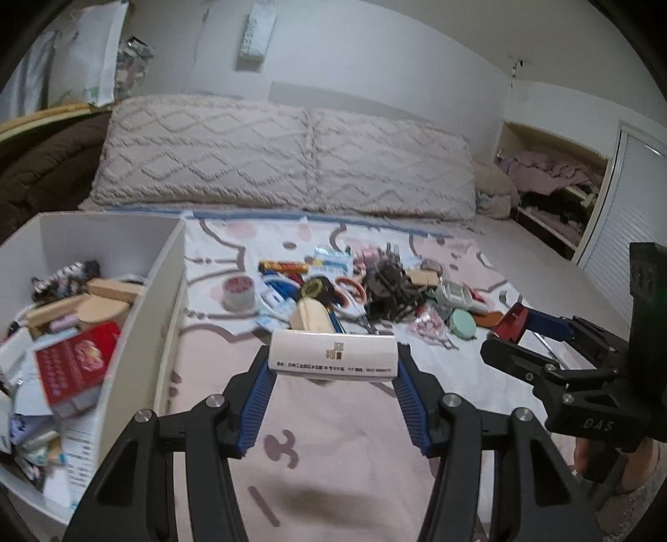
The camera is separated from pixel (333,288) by 319 mm.
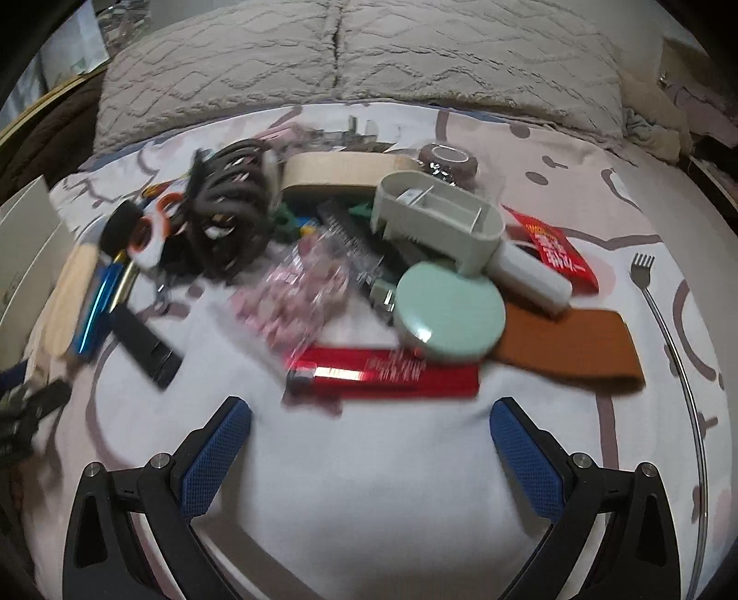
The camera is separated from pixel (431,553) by 75 mm.
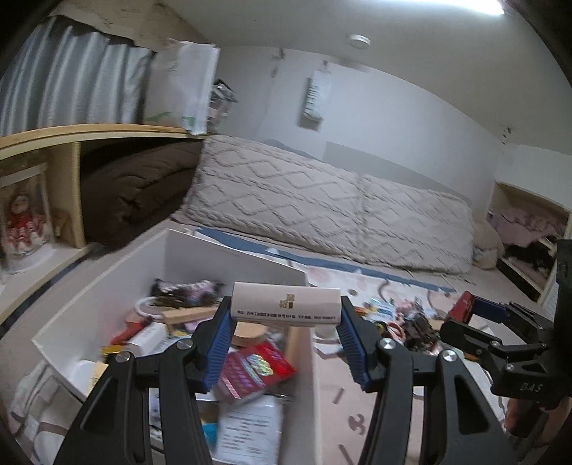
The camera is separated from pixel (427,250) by 779 mm.
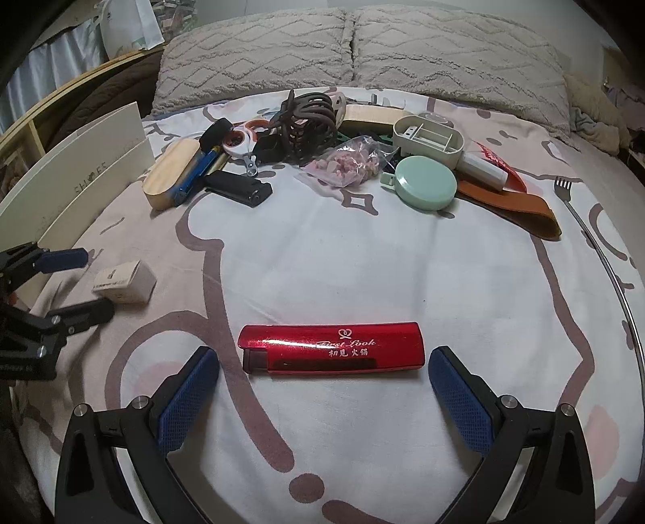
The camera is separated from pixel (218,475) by 69 mm.
